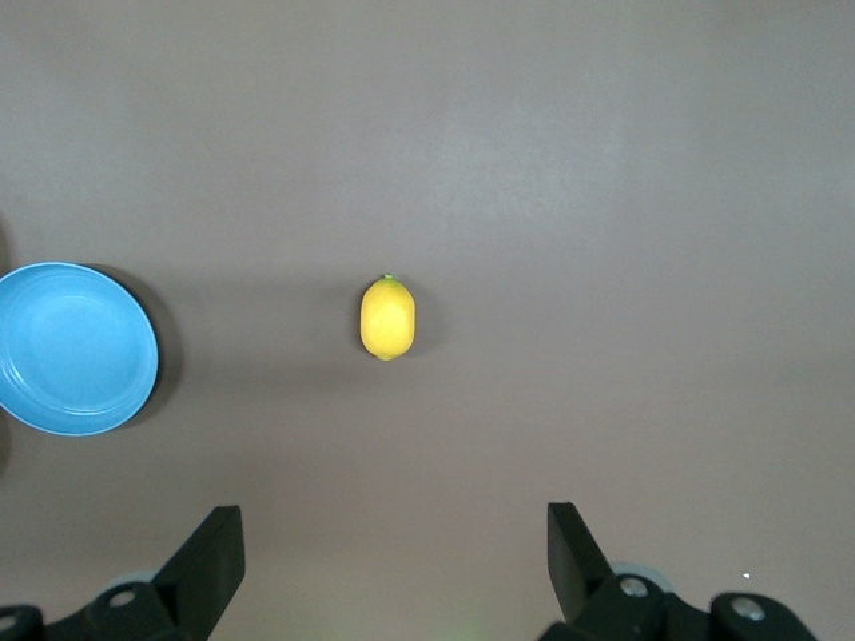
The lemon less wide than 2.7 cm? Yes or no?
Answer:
No
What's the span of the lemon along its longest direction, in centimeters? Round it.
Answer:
That's around 9 cm.
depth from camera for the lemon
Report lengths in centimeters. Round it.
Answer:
Depth: 54 cm.
